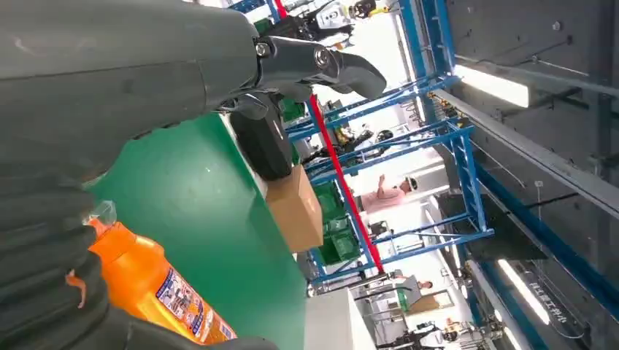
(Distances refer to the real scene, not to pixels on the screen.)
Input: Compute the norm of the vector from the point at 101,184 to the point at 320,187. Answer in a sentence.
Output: Going straight from the point at 101,184 to the point at 320,187 covers 95.9 inches.
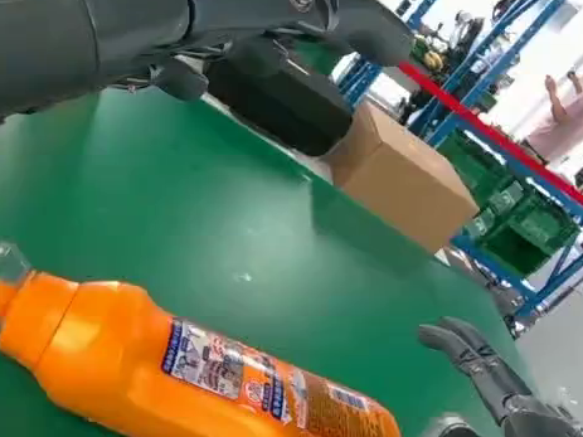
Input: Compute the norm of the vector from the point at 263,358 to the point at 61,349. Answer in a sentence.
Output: Going straight from the point at 263,358 to the point at 61,349 covers 5.0 inches.
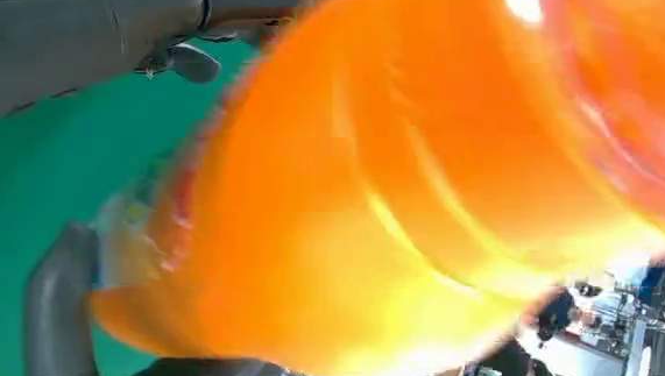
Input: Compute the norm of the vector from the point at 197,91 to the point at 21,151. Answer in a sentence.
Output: Going straight from the point at 197,91 to the point at 21,151 covers 6.2 inches.
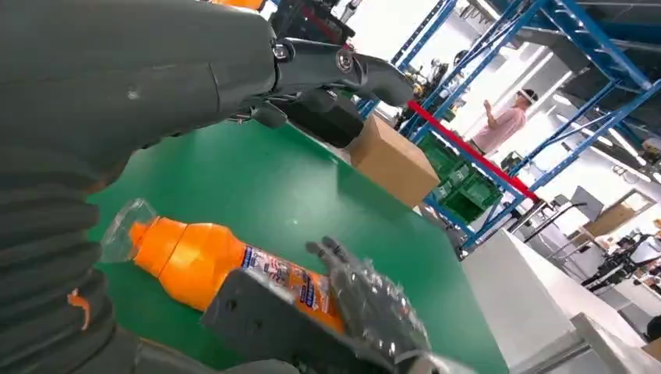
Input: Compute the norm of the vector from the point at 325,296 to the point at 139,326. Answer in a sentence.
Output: Going straight from the point at 325,296 to the point at 139,326 covers 6.6 inches.
